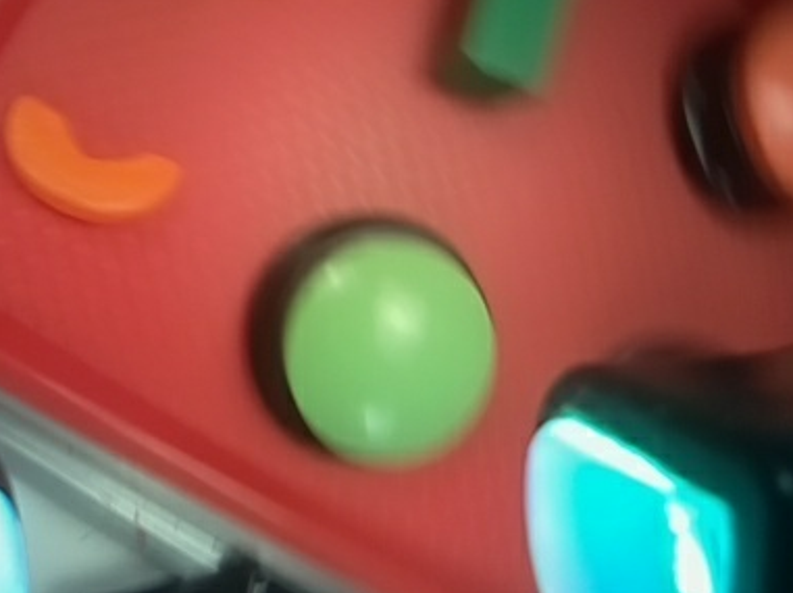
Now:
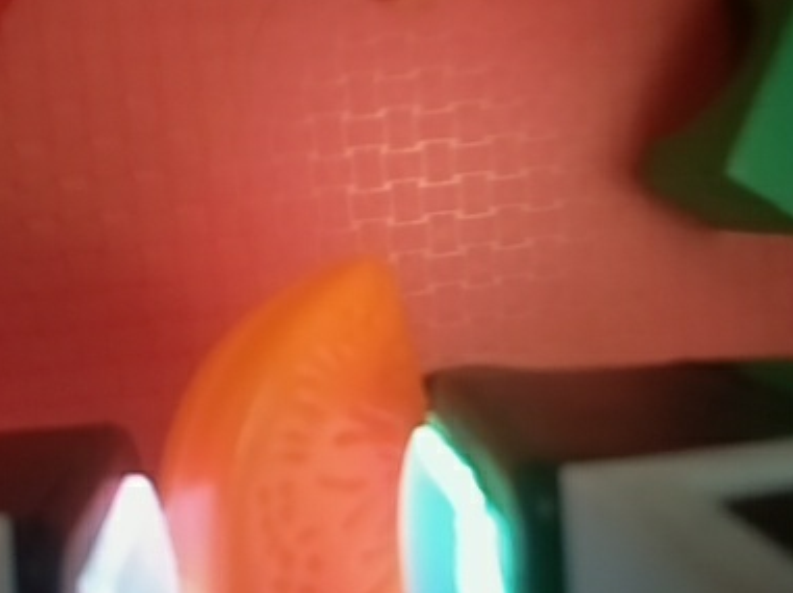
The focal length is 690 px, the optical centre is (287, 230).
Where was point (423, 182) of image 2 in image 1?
[293, 99]
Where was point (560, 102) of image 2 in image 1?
[371, 38]
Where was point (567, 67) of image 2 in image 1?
[371, 16]
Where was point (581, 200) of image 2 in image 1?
[395, 98]
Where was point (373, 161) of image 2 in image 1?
[260, 91]
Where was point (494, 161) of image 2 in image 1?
[335, 80]
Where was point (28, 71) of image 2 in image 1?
[35, 63]
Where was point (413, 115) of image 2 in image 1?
[279, 58]
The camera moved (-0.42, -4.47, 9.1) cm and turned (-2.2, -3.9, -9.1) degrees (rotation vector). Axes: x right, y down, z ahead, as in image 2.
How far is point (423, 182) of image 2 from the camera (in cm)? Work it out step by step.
Match in image 1: (293, 99)
Lens distortion: small
With the camera's turn undone = (293, 99) rotated by (2.2, 3.9, 9.1) degrees = (363, 77)
Disparity in y = 77 − 182 = -105 px
Pixels from centre = 77 − 230 = -153 px
Depth = (focal length × move down − pixels from centre × move ahead) / disparity = (690 × (-4.47) − (-153) × 9.1) / (-105) = (-3084.3 − (-1392.3)) / (-105) = -1692 / (-105) = 16.1 cm
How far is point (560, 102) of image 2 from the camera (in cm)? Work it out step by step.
Match in image 1: (371, 38)
Lens distortion: small
With the camera's turn undone = (371, 38) rotated by (2.2, 3.9, 9.1) degrees = (452, 27)
Disparity in x = 452 − 560 = -108 px
Pixels from centre = 452 − 287 = 165 px
Depth = (focal length × move right − pixels from centre × move ahead) / disparity = (690 × (-0.42) − 165 × 9.1) / (-108) = (-289.8 − 1501.5) / (-108) = -1791.3 / (-108) = 16.6 cm
